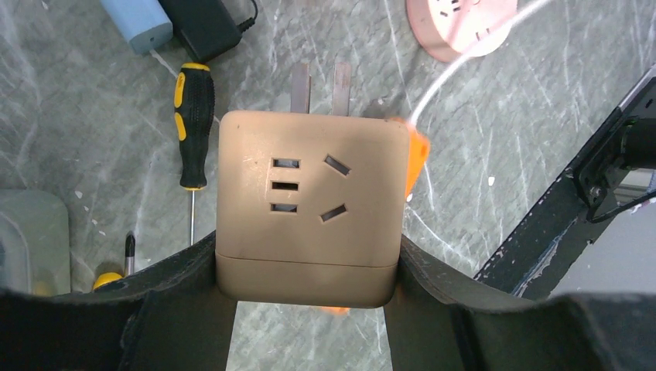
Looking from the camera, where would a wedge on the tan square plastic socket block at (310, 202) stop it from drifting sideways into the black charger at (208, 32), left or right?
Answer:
left
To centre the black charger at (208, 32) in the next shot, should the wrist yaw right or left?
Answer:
left
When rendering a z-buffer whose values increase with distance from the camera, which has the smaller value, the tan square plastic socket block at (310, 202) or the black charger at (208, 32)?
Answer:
the tan square plastic socket block
